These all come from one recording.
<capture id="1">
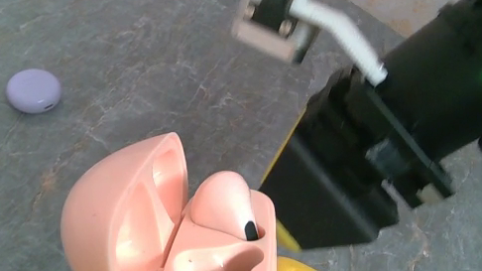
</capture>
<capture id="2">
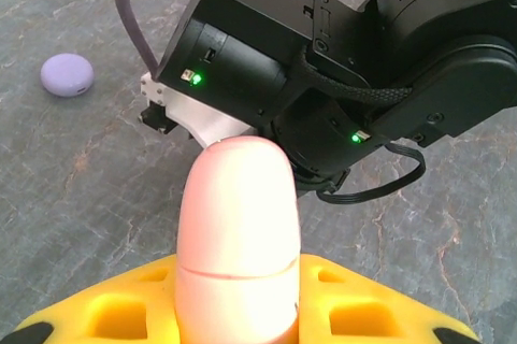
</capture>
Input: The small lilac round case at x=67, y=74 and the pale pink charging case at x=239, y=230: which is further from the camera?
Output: small lilac round case
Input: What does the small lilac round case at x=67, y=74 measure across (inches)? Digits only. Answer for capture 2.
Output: 1.9
